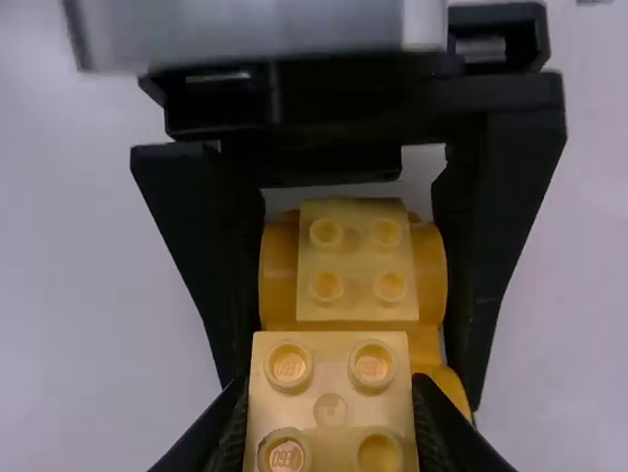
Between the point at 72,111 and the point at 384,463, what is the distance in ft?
0.690

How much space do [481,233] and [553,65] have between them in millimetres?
173

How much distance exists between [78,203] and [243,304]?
10.6 cm

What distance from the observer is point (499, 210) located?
0.342 feet

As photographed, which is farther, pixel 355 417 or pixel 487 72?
pixel 487 72

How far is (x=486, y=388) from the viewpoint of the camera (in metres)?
0.141

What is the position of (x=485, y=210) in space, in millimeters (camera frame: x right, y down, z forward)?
(41, -6, 104)

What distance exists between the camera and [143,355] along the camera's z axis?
0.149 meters

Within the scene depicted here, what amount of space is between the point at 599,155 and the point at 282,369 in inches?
7.22

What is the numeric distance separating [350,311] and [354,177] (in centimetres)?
5.1

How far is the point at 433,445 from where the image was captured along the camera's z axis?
7.3cm

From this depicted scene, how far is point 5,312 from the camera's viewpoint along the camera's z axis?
15.9 centimetres

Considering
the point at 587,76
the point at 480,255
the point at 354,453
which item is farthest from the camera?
the point at 587,76

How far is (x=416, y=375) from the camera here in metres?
0.090

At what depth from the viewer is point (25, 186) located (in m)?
0.189

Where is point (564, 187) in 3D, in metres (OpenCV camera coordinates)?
(0.108, -0.021, 0.184)

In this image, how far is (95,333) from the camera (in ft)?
0.505

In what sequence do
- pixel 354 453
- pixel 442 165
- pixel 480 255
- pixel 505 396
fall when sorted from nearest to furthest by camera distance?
pixel 354 453 < pixel 480 255 < pixel 505 396 < pixel 442 165

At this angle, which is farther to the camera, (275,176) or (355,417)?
(275,176)

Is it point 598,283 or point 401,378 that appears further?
point 598,283

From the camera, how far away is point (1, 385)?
0.476ft

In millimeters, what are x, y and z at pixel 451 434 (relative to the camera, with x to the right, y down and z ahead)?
(21, 30, 66)

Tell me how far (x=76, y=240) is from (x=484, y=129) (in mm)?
154
